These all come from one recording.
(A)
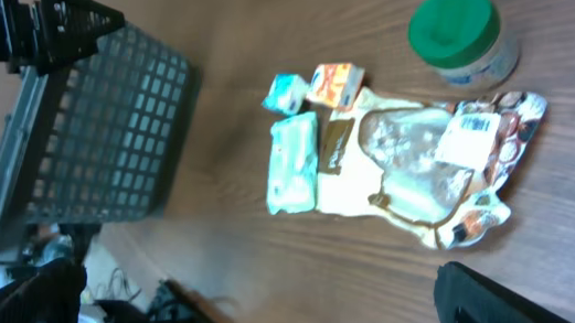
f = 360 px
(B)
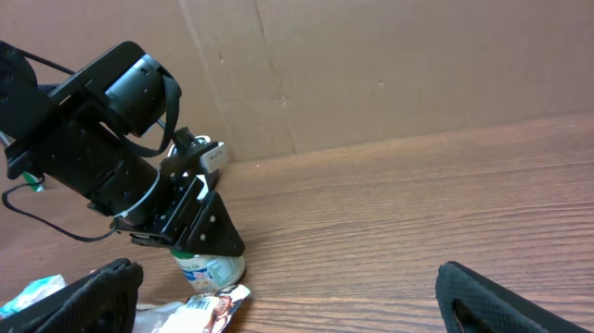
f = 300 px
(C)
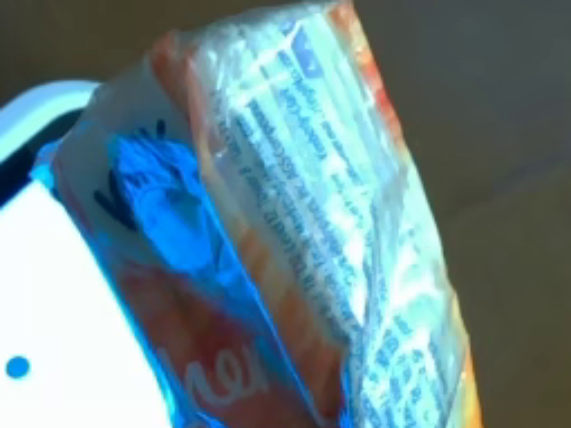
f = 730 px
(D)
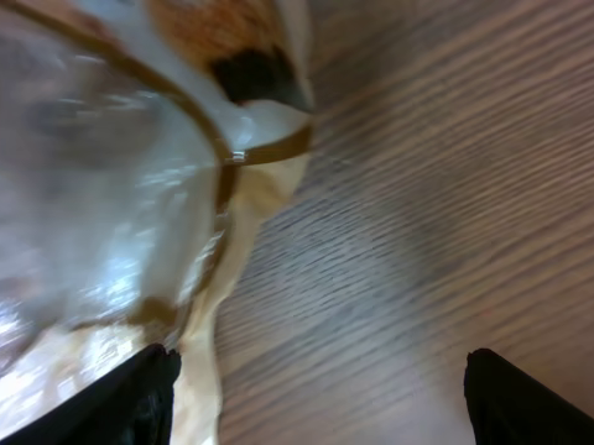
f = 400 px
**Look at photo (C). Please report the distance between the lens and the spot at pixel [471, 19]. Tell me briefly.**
I'd say 202 mm.

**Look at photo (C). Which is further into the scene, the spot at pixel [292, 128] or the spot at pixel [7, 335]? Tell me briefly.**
Probably the spot at pixel [7, 335].

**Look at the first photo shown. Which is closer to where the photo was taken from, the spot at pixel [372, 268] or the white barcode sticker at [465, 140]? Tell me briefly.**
That would be the white barcode sticker at [465, 140].

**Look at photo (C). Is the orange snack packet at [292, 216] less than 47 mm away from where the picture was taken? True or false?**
false

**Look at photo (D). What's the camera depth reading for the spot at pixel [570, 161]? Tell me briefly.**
I'd estimate 137 mm.

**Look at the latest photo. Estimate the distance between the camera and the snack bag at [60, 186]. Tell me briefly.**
The depth is 115 mm.

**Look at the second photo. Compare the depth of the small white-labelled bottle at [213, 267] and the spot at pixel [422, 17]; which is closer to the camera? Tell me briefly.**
Closer: the small white-labelled bottle at [213, 267]

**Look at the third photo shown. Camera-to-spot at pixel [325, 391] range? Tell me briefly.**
85 mm from the camera.

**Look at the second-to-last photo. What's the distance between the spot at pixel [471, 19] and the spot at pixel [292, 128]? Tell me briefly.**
Estimated: 138 mm.

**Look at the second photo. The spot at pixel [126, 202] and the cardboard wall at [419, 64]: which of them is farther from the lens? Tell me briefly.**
That would be the cardboard wall at [419, 64].

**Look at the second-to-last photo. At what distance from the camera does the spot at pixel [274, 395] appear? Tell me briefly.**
Estimated at 90 mm.

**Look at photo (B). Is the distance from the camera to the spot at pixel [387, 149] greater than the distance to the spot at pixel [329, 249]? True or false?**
true

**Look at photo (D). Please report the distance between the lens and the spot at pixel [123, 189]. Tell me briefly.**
Close to 117 mm.

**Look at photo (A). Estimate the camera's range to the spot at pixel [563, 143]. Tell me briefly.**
Roughly 296 mm from the viewpoint.

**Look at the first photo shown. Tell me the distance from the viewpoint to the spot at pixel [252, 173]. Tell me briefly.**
Depth: 554 mm.

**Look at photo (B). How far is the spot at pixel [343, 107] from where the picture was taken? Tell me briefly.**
The spot at pixel [343, 107] sits about 594 mm away.

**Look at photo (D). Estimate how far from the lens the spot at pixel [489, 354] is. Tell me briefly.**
I'd estimate 83 mm.

